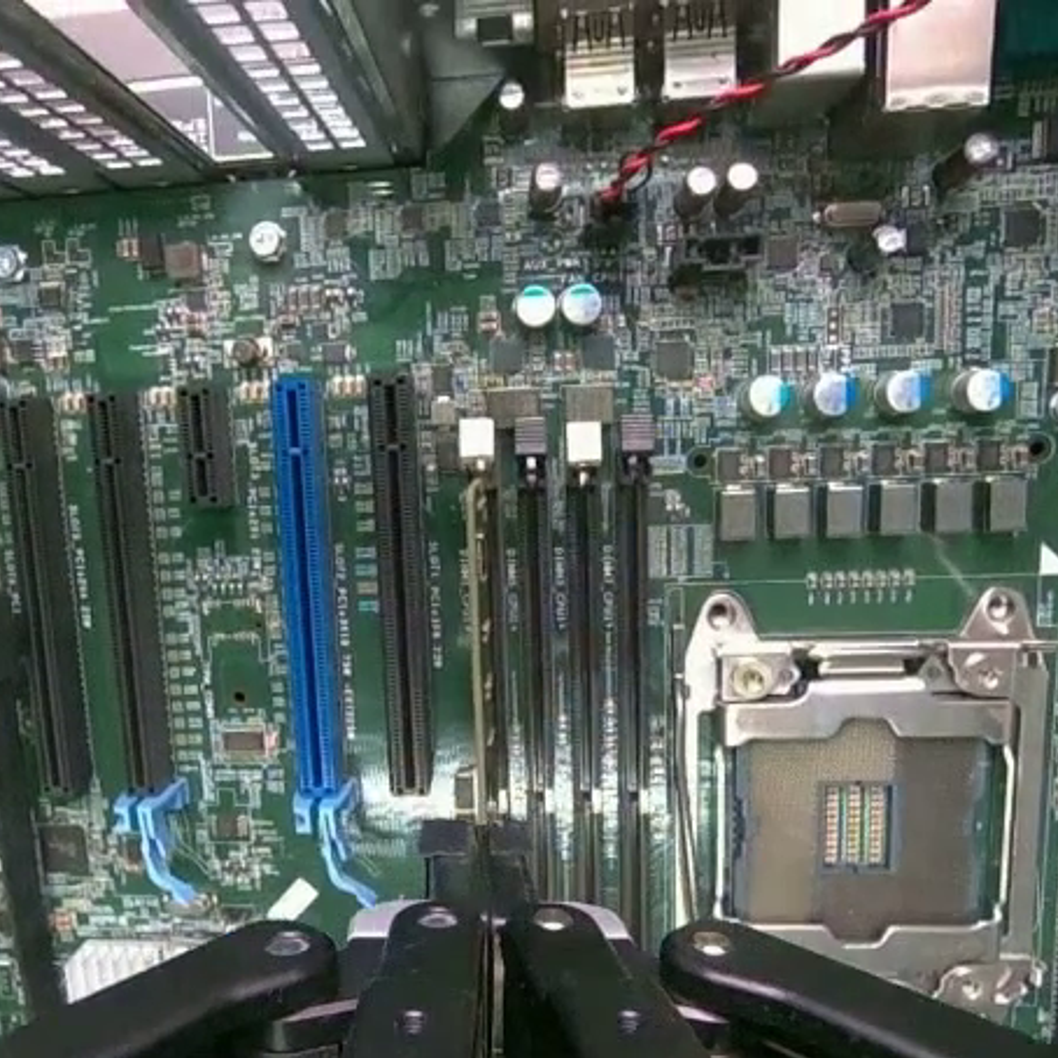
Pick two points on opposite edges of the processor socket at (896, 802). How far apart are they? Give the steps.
Real size ≈ 7.5 cm
Endpoints: (688, 802), (1042, 802)
Size in the image = 1042 − 688 = 354 px
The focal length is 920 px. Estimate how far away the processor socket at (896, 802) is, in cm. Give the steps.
Distance = focal length × real size / size in the image = 920 × 7.5 / 354 = 19.5 cm
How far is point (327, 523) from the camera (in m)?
0.20
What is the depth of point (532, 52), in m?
0.18
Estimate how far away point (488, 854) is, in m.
0.14
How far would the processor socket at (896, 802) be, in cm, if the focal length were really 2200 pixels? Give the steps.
Distance = focal length × real size / size in the image = 2200 × 7.5 / 354 = 46.6 cm
